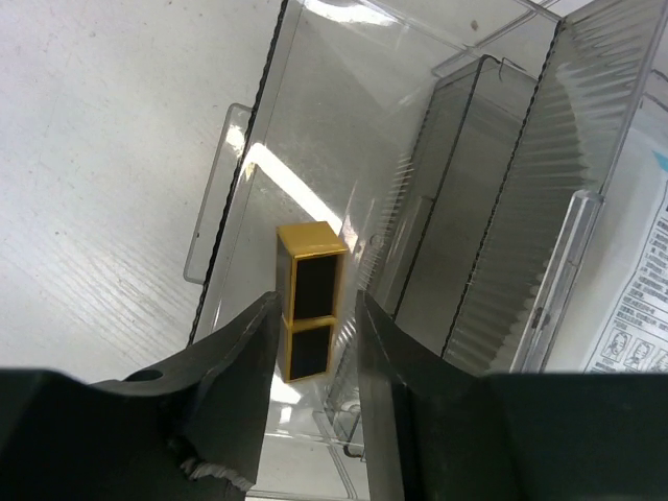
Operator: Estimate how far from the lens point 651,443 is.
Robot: 1.2 inches
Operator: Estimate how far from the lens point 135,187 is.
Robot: 9.3 inches
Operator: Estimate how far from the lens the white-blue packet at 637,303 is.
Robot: 5.7 inches
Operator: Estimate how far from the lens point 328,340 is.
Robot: 7.4 inches
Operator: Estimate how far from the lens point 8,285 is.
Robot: 8.9 inches
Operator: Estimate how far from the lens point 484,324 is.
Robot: 6.4 inches
